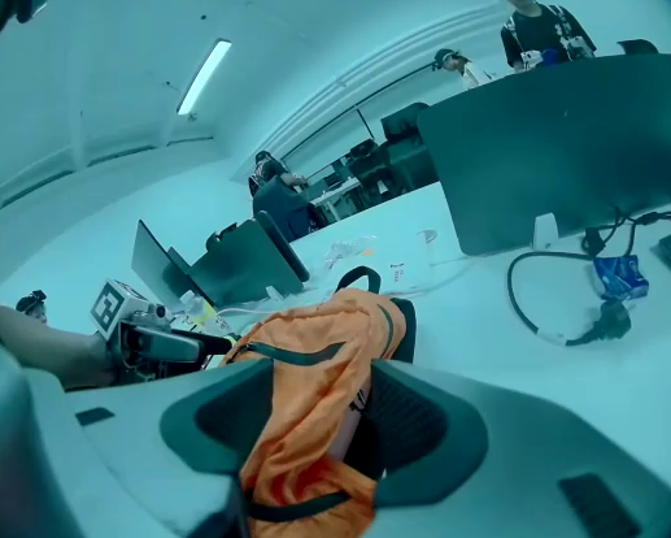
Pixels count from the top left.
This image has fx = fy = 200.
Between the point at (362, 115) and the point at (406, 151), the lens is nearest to the point at (406, 151).
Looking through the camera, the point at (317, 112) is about 8 ft away.
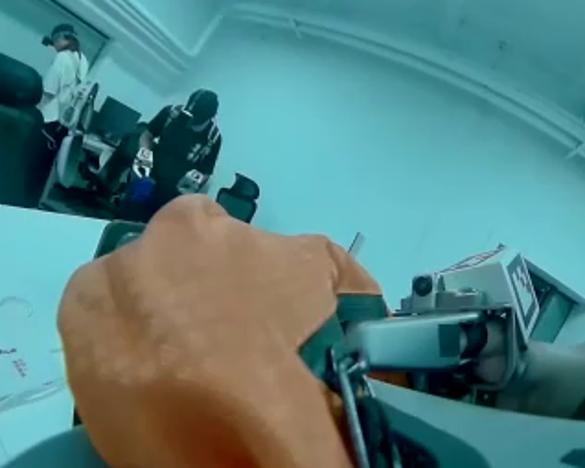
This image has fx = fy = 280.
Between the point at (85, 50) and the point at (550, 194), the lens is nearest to the point at (550, 194).
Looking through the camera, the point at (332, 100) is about 8 ft away.
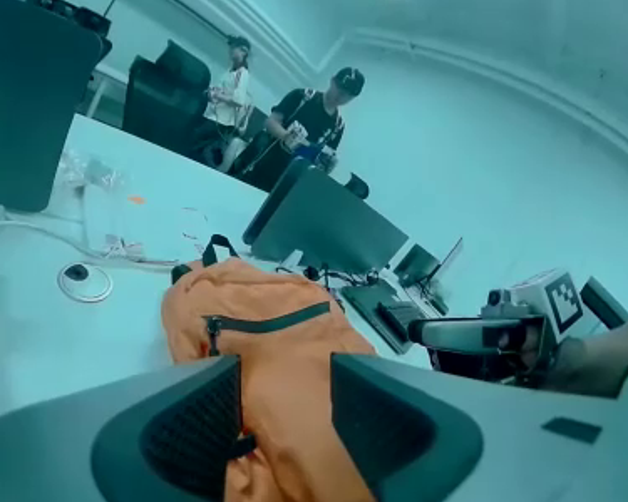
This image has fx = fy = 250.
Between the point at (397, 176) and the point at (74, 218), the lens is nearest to the point at (74, 218).
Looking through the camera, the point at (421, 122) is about 8 ft away.
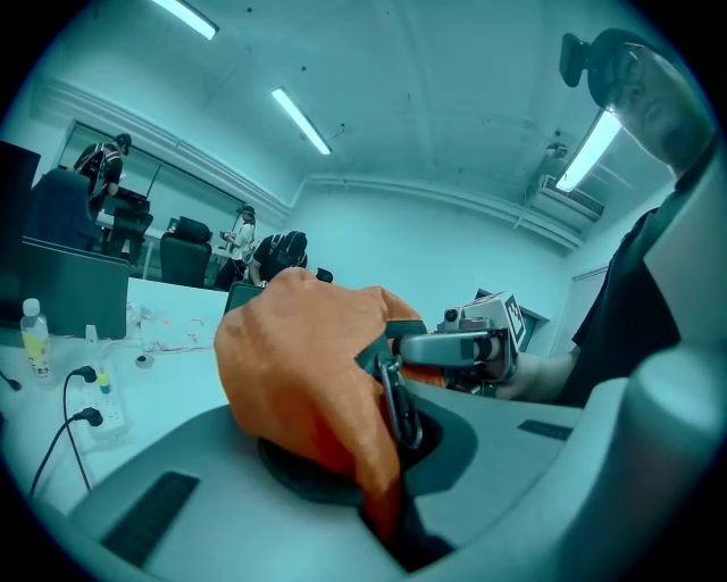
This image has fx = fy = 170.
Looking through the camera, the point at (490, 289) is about 7 ft away.
